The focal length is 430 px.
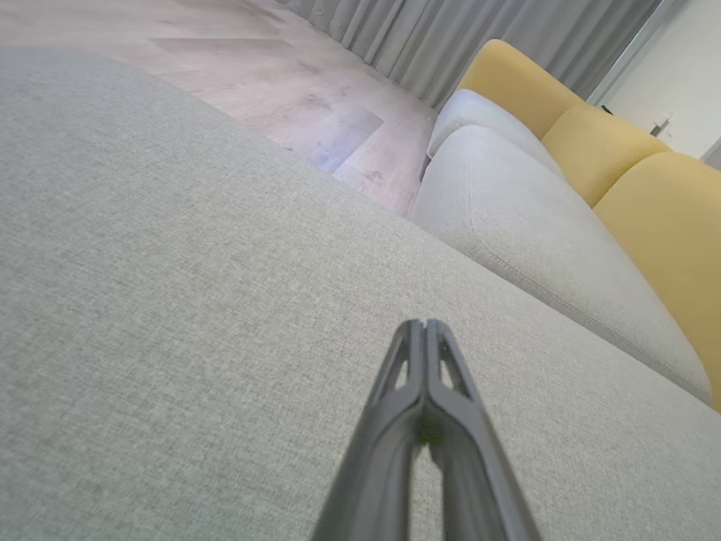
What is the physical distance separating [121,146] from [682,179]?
4.660ft

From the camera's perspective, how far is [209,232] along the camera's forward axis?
0.245 m

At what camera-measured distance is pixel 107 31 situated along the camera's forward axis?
1386 mm

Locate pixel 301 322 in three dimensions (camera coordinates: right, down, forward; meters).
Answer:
(-0.029, 0.026, 0.222)

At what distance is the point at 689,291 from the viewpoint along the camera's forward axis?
2.935 ft

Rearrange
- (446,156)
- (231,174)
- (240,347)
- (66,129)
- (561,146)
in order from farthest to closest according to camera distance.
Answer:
(561,146), (446,156), (231,174), (66,129), (240,347)

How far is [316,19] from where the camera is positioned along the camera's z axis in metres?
3.428

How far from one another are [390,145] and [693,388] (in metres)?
1.643

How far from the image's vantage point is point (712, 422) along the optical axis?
1.341 ft

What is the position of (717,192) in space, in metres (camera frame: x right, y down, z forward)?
(0.931, -0.211, 1.015)

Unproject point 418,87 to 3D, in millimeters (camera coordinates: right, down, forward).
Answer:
(463, -1455, 3482)

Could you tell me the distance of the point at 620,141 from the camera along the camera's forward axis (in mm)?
1632

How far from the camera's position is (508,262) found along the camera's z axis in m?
0.605

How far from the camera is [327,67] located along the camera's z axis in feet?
8.405

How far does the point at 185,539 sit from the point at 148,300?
99mm

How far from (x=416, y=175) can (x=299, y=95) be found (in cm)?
58.2

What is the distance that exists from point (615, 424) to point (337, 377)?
0.219 meters

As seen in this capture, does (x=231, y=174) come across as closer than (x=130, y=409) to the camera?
No

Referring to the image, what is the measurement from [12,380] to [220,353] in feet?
0.217

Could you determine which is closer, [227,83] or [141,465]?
[141,465]

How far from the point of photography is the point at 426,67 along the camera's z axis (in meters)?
3.411

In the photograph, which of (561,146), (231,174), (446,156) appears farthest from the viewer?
(561,146)

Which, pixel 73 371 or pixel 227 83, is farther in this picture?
pixel 227 83
